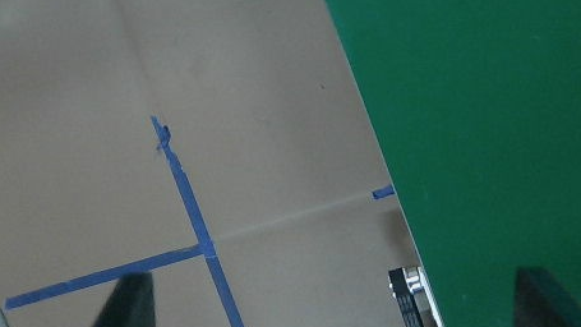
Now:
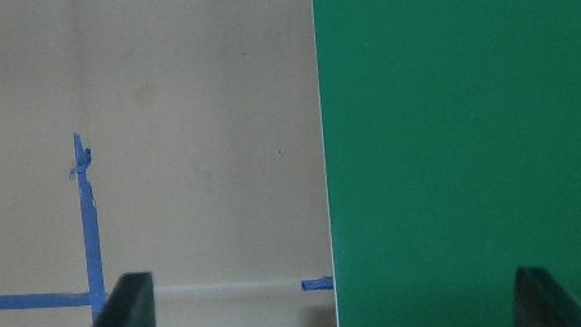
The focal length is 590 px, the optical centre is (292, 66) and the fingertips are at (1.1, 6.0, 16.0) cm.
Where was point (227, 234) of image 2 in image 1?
[298, 167]
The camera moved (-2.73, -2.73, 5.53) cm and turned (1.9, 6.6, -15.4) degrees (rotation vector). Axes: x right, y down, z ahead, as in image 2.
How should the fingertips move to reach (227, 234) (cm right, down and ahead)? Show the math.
Match in image 1: (298, 167)
Lens distortion: small
Without the rotation = (298, 167) rotated by (-1.9, -6.6, 15.4) degrees = (200, 177)
Shift in y = 177 - 234 = -57 px
Pixels from centre = 177 - 66 = 111 px
Depth = (focal length * move down - pixels from centre * move ahead) / shift = (590 * (-2.73) - 111 * 5.53) / (-57) = (-1610.7 - 613.83) / (-57) = -2224.53 / (-57) = 39.0 cm
Right of the camera = (x - centre x) * depth / focal length = (227 - 292) * 39.0 / 590 = -4.3 cm
Down from the camera = (y - centre y) * depth / focal length = (234 - 66) * 39.0 / 590 = 11.1 cm
Offset = (right, down, depth) - fingertips = (-4.3, 11.1, 39.0) - (1.1, 6.0, 16.0) = (-5.4, 5.1, 23.0) cm
Is that point where the fingertips would close? no
